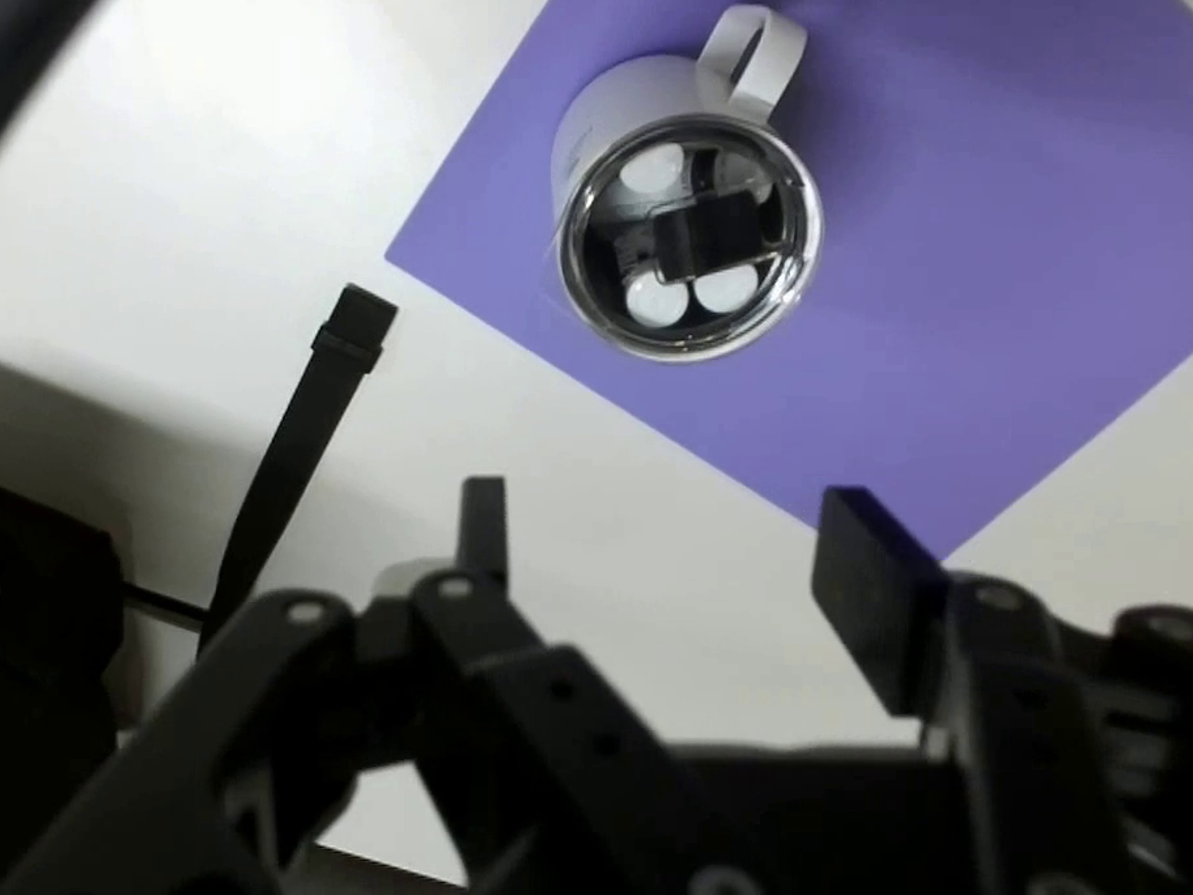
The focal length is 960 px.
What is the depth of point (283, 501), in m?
0.496
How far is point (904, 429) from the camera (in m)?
0.464
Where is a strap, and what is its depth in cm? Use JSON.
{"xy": [363, 317], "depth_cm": 43.7}
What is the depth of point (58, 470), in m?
0.491
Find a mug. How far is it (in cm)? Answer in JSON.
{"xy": [688, 212], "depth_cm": 32.4}
